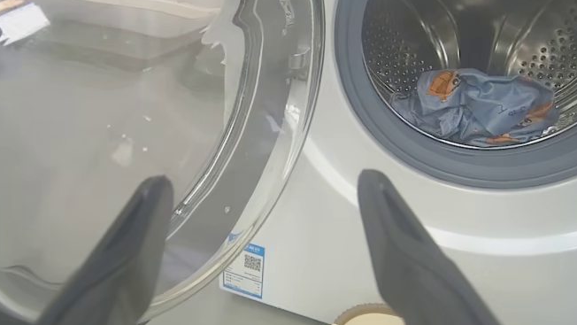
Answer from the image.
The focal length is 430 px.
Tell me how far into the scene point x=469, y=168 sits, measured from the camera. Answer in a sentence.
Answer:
The camera sees point x=469, y=168 at a depth of 20.5 in.
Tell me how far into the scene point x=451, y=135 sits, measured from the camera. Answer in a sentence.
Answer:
The camera sees point x=451, y=135 at a depth of 23.5 in.
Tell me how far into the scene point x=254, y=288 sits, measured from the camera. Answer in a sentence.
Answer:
The camera sees point x=254, y=288 at a depth of 27.9 in.
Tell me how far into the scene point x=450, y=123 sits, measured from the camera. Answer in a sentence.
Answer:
The camera sees point x=450, y=123 at a depth of 23.1 in.
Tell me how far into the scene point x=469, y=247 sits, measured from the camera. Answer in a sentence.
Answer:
The camera sees point x=469, y=247 at a depth of 21.2 in.
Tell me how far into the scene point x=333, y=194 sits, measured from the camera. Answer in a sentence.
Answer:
The camera sees point x=333, y=194 at a depth of 23.0 in.
